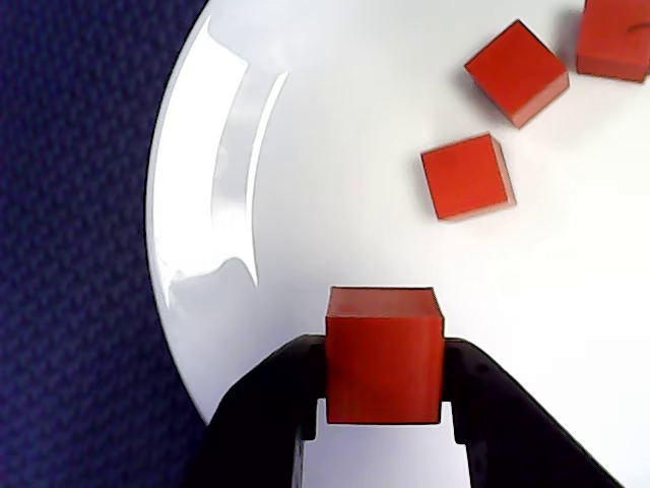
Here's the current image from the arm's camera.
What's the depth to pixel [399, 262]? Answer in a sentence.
It's 19.8 cm away.

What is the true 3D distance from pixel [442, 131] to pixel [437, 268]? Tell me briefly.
Just about 4.9 cm.

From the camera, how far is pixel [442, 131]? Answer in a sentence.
That's 19.6 cm.

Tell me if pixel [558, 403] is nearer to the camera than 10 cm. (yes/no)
no

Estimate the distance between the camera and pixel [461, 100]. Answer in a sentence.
It's roughly 19.3 cm from the lens.

